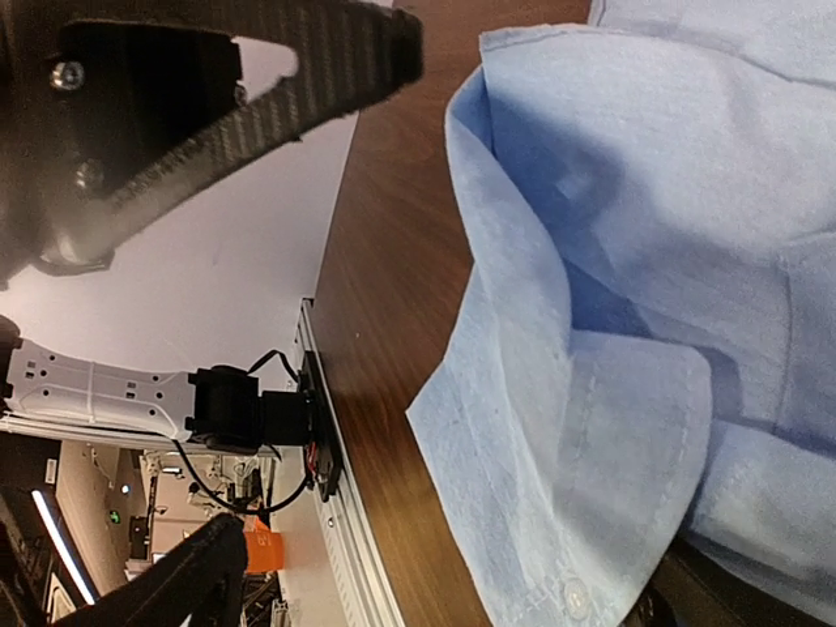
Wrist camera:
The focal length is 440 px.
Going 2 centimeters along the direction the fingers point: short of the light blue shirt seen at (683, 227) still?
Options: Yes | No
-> Yes
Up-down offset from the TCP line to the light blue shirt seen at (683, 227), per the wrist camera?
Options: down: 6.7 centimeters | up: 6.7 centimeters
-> up: 6.7 centimeters
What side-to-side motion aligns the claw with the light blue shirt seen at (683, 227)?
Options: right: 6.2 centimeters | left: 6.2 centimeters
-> right: 6.2 centimeters
